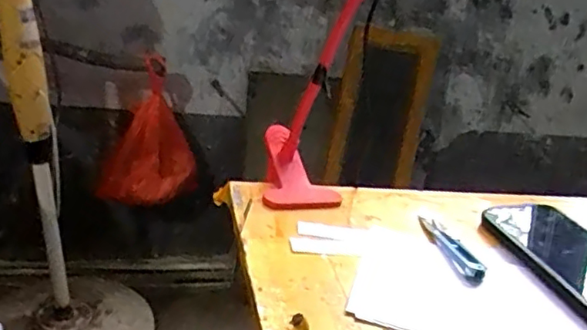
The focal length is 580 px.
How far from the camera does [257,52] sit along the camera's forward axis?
58.70 inches

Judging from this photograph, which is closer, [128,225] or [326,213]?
[326,213]

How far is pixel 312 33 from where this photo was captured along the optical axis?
1.482 metres

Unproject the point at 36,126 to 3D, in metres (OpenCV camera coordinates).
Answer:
(-0.483, -0.072, 1.098)

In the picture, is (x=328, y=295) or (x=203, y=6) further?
(x=203, y=6)

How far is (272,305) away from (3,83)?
3.945ft

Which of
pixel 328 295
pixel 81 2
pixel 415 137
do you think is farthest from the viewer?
pixel 415 137

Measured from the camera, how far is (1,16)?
41.37 inches

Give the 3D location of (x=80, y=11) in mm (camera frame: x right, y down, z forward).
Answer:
(-496, -358, 1359)

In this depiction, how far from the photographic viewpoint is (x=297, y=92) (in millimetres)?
1512

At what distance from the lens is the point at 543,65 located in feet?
5.221

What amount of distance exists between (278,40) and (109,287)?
0.747m

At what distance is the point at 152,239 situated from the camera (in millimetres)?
1598

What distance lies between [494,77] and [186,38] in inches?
33.75

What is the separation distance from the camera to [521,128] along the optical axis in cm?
169.8

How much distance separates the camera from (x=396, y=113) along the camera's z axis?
5.529ft

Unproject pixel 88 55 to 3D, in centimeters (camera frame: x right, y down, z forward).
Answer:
(-48.5, -25.9, 138.6)

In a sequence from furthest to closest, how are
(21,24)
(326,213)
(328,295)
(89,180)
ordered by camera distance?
(89,180)
(21,24)
(326,213)
(328,295)

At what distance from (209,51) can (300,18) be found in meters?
0.240

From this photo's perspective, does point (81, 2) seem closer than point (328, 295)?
No

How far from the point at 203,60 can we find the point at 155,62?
5.63 inches

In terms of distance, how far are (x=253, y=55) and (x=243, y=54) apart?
0.025 m

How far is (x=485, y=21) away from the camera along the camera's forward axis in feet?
5.165
